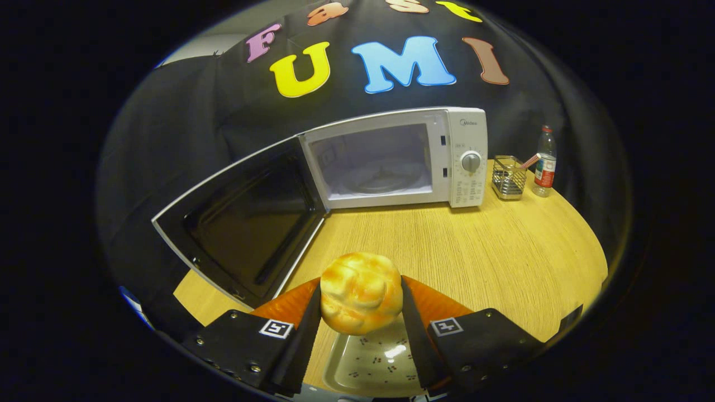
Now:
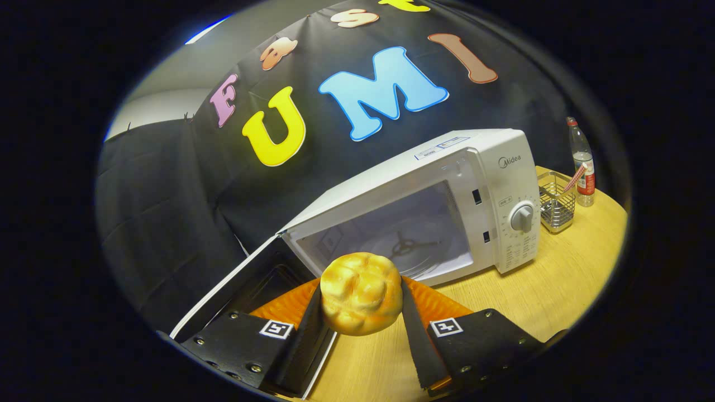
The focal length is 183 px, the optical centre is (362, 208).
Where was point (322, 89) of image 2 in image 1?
[354, 50]
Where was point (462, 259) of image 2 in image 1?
[424, 189]
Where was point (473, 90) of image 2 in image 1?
[479, 85]
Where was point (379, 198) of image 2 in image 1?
[380, 123]
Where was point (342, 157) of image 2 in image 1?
[352, 102]
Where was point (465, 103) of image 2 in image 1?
[468, 92]
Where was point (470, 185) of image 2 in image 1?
[440, 131]
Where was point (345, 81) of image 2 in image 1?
[376, 49]
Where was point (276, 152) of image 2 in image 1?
[296, 87]
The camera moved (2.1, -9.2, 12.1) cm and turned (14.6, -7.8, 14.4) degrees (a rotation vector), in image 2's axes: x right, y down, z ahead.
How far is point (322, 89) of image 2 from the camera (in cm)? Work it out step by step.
In image 1: (354, 50)
Lens distortion: too large to triangulate
Depth ≈ 48.5 cm
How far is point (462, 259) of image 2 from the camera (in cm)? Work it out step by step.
In image 1: (424, 189)
Lens distortion: too large to triangulate
Depth ≈ 26.0 cm
